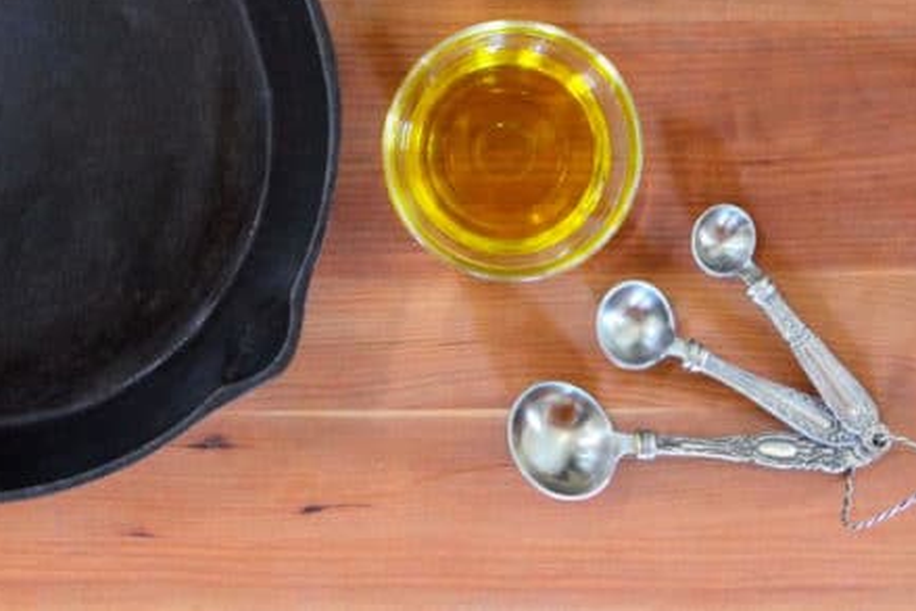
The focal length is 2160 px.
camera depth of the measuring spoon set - 32.1 inches
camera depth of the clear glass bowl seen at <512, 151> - 32.9 inches
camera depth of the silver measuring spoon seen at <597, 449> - 31.9 inches
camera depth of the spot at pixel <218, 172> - 32.6 inches
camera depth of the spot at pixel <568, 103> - 32.6 inches
